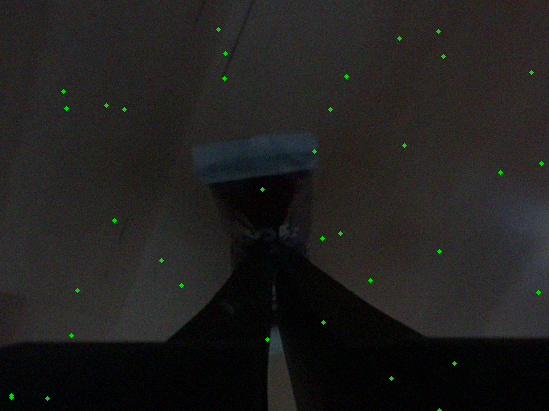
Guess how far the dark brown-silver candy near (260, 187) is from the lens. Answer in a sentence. From the viewpoint of this photo, the dark brown-silver candy near (260, 187) is 10.5 centimeters away.
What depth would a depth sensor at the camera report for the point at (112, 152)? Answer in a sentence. The distance between the lens and the point at (112, 152) is 10.6 centimeters.
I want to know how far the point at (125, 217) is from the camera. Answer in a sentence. Relative to the camera, the point at (125, 217) sits at a depth of 11.3 centimeters.
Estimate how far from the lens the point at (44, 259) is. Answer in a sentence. In camera coordinates, the point at (44, 259) has a depth of 11.2 centimeters.
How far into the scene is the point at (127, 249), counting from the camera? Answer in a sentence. The camera is separated from the point at (127, 249) by 11.6 centimeters.
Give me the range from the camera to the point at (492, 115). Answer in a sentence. The depth of the point at (492, 115) is 12.5 centimeters.
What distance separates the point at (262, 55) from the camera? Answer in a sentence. The distance from the camera to the point at (262, 55) is 10.6 centimeters.
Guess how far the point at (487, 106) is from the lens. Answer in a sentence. The point at (487, 106) sits 12.4 centimeters from the camera.
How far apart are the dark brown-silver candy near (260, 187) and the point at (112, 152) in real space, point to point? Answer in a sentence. The dark brown-silver candy near (260, 187) and the point at (112, 152) are 4.5 centimeters apart.
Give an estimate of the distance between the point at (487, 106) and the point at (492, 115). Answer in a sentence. The Euclidean distance from the point at (487, 106) to the point at (492, 115) measures 0.4 centimeters.
